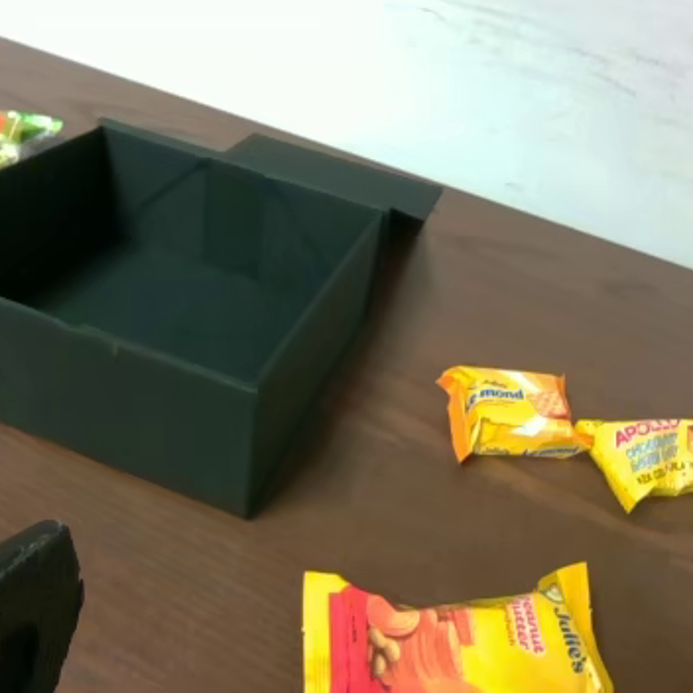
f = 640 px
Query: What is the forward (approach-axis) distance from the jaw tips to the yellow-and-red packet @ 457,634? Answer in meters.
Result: 0.091 m
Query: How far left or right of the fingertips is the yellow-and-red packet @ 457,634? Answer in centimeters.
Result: right 2.8 cm
